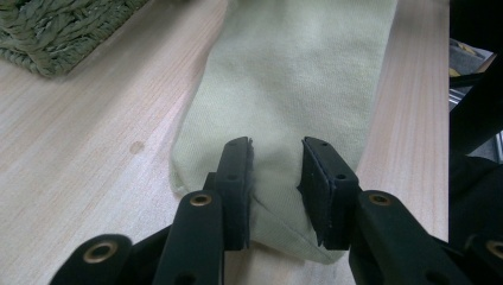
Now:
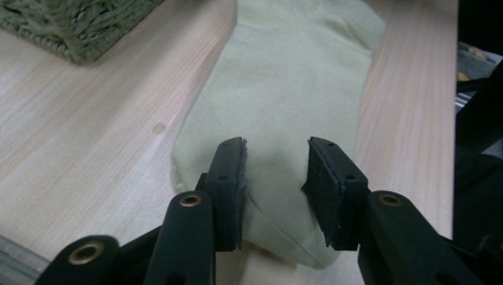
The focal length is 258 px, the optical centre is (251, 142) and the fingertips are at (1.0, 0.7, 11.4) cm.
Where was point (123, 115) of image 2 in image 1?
[98, 134]
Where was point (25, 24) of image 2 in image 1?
out of view
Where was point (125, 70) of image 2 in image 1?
[99, 84]
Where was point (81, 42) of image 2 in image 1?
[48, 55]
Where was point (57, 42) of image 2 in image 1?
[22, 54]
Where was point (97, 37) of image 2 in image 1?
[68, 48]
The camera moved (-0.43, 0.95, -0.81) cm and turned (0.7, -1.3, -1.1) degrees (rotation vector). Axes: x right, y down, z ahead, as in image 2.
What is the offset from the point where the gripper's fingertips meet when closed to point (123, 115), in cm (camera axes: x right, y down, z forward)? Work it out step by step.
Match in image 1: (98, 134)
Lens distortion: small
Corrected for the turn = (98, 134) rotated by (-0.7, 1.3, 1.1) degrees = (106, 134)
Shift in y = 134 - 115 = 19 px
Pixels from centre = 134 - 142 = -8 px
Depth = (focal length × move down - pixels from centre × move ahead) / shift = (258 × 0.95 - (-8) × (-0.81)) / 19 = (245.1 - 6.48) / 19 = 238.62 / 19 = 12.6 cm
Right of the camera = (x - centre x) × depth / focal length = (123 - 251) × 12.6 / 258 = -6.3 cm
Down from the camera = (y - centre y) × depth / focal length = (115 - 142) × 12.6 / 258 = -1.3 cm
From the fingertips = (right, down, depth) - fingertips = (-6.3, -1.3, 12.6) - (1.0, 0.7, 11.4) = (-7.3, -2.0, 1.2) cm
Between the fingers? no
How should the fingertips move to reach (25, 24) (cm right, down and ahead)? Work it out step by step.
Match in image 1: out of view, so can't triangulate
Depth by eye ≈ 12.2 cm
Right of the camera = (x - centre x) × depth / focal length = (25 - 251) × 12.2 / 258 = -10.7 cm
Down from the camera = (y - centre y) × depth / focal length = (24 - 142) × 12.2 / 258 = -5.6 cm
From the fingertips = (right, down, depth) - fingertips = (-10.7, -5.6, 12.2) - (1.0, 0.7, 11.4) = (-11.7, -6.3, 0.8) cm
Between the fingers? no
